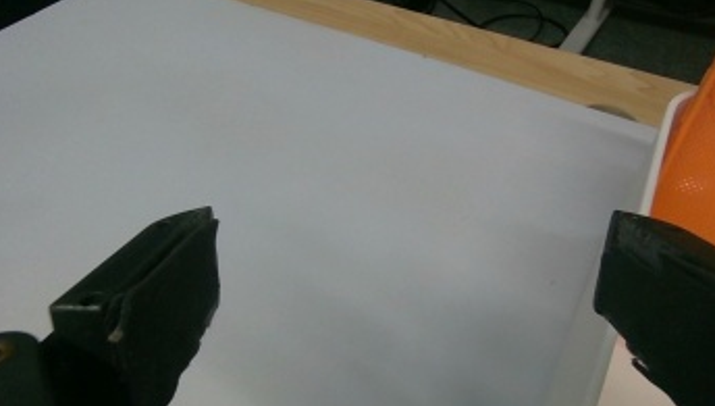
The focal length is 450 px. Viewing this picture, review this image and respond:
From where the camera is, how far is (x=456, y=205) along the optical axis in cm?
28.0

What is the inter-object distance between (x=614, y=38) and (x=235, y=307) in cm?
166.0

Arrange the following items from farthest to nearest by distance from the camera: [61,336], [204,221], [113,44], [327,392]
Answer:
[113,44] > [327,392] > [204,221] > [61,336]

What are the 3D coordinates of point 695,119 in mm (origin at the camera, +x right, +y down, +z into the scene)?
(141, -35, 186)

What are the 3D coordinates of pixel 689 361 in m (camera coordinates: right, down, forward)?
(0.052, 0.025, 0.070)

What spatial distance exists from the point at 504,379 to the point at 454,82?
0.761 ft

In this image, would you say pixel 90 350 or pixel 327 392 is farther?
pixel 327 392

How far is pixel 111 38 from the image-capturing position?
43.4 centimetres

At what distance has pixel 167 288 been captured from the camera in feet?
0.237

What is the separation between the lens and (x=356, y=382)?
215mm

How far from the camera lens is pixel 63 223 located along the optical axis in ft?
0.949

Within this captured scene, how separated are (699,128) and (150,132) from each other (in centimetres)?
33.8

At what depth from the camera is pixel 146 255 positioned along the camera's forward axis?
0.238ft

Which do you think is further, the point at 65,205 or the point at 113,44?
the point at 113,44

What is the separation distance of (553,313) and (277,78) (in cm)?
27.4

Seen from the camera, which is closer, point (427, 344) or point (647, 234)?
point (647, 234)

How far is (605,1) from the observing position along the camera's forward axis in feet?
5.035

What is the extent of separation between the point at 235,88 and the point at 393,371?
260mm

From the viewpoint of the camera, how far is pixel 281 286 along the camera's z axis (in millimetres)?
250

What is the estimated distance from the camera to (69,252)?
274 millimetres

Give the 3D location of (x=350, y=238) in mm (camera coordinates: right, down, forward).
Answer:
(-4, 21, 269)

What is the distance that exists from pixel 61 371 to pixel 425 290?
199mm

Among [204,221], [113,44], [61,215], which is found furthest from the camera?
[113,44]
